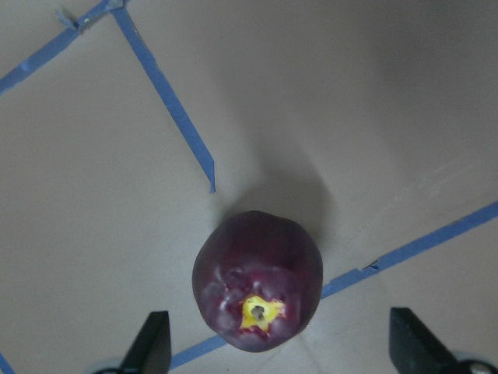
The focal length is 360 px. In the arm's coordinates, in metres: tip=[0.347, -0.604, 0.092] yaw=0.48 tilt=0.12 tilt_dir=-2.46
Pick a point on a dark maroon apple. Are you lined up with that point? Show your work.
Dark maroon apple: at (257, 276)
Going straight down, the gripper lands at: (279, 299)
Gap right in the picture ~ -0.011 m
Gap up in the picture ~ 0.010 m
Picture right, in the arm's axes = (cos(yaw), sin(yaw)) = (cos(0.48), sin(0.48)) = (0.887, 0.462)
Picture up, in the arm's axes = (-sin(yaw), cos(yaw)) = (-0.462, 0.887)
Move = gap right * picture right + gap up * picture up = -0.011 * (0.887, 0.462) + 0.010 * (-0.462, 0.887) = (-0.014, 0.004) m
Goal = tip + move = (0.347, -0.604) + (-0.014, 0.004) = (0.333, -0.600) m
Distance to move = sqrt((-0.014)**2 + 0.004**2) = 0.015 m
Lined up (within 0.02 m)? 0.015 < 0.02, so yes
